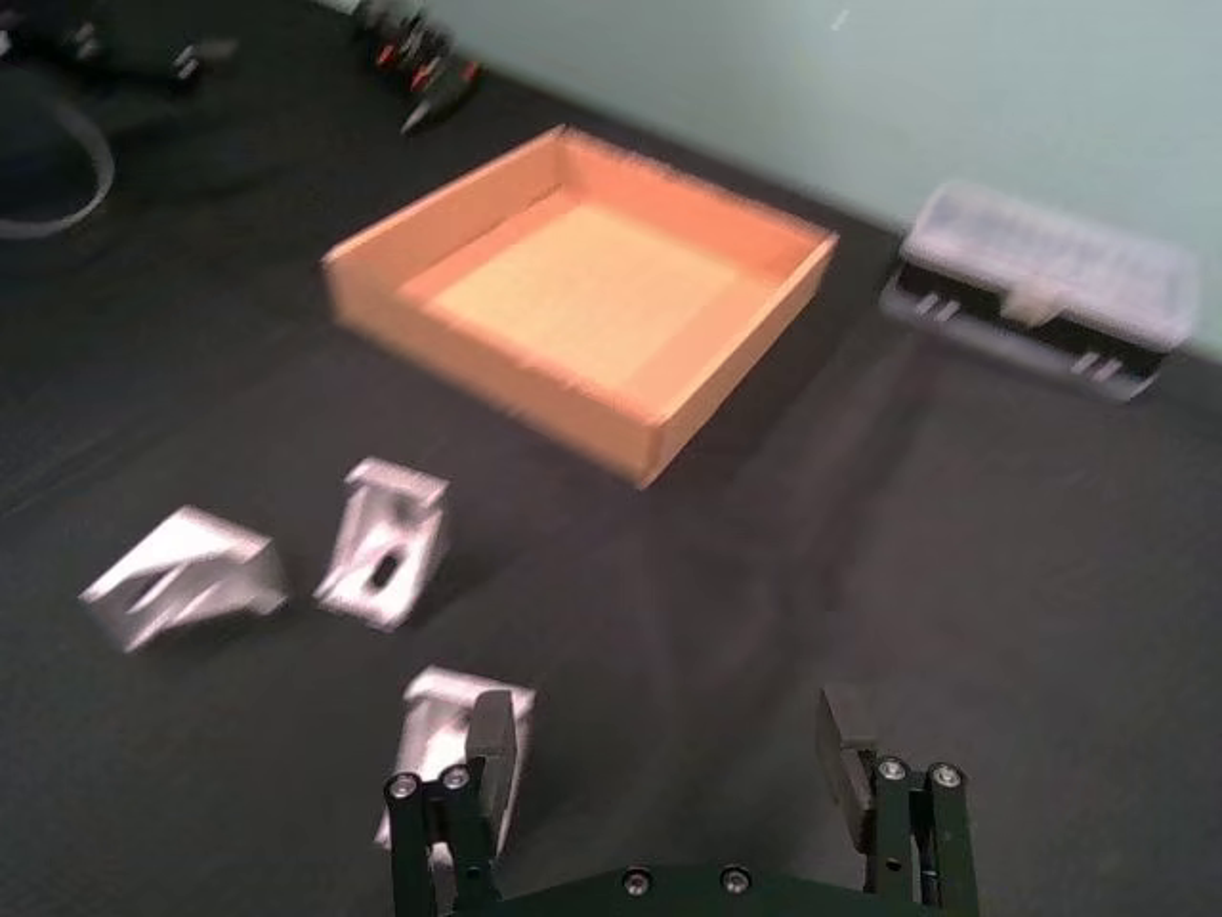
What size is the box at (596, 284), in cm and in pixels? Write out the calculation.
True size ≈ 20.6 cm
Edges: (431, 194), (748, 367)
Size in the image = √((748 − 431)² + (367 − 194)²) = 361 px
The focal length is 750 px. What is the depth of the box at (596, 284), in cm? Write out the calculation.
Depth = focal length × true size ÷ size in the image = 750 × 20.6 ÷ 361 = 42.8 cm
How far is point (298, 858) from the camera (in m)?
0.231
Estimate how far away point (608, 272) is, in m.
0.462
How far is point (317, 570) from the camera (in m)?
0.300
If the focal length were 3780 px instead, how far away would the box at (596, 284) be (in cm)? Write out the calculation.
Depth = focal length × true size ÷ size in the image = 3780 × 20.6 ÷ 361 = 215.7 cm
